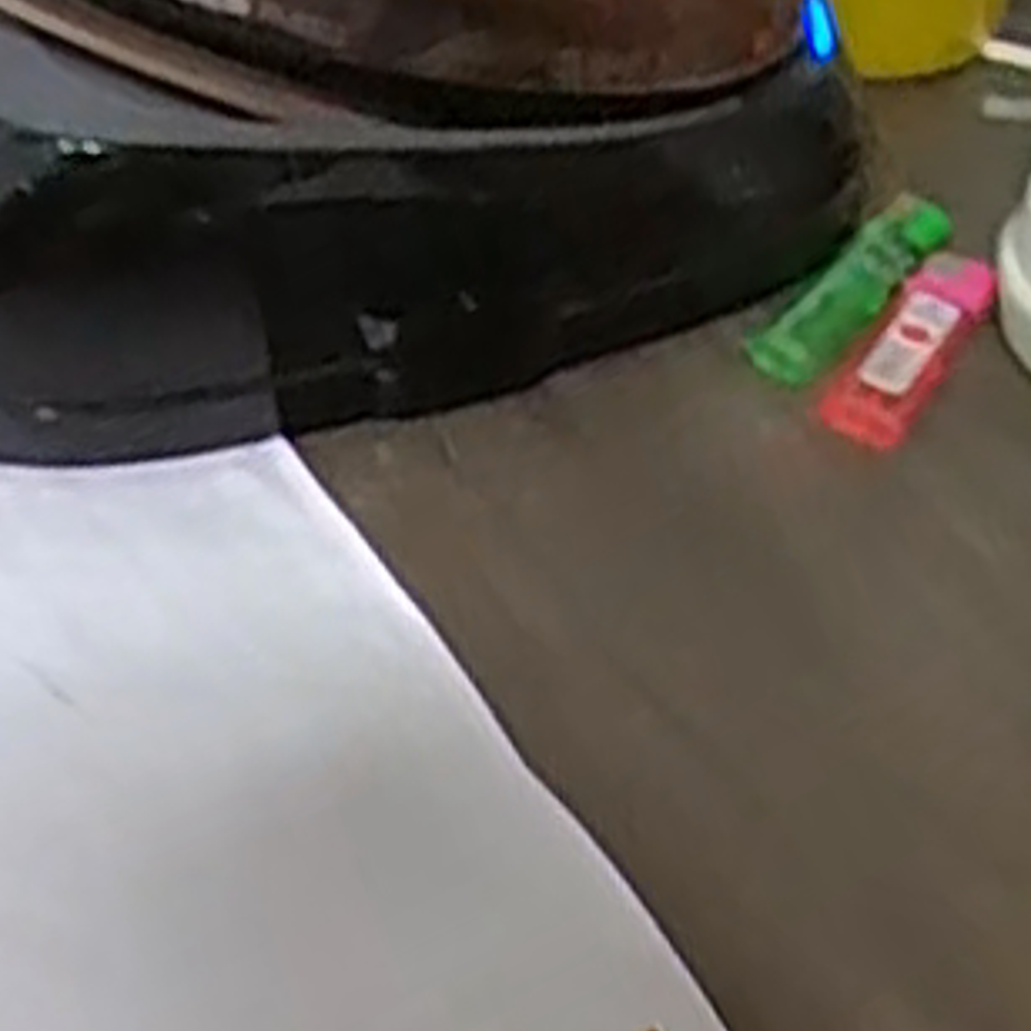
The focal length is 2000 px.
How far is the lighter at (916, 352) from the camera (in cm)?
54.9
